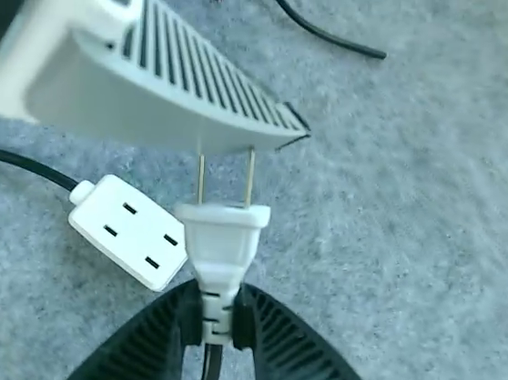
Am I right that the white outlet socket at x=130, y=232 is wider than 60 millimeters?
nope
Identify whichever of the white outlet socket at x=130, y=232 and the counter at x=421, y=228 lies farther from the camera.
the counter
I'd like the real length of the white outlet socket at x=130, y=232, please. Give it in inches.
2.3 inches
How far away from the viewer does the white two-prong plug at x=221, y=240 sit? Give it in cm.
11.2 centimeters
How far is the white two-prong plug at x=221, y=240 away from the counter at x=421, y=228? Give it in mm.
132 millimeters
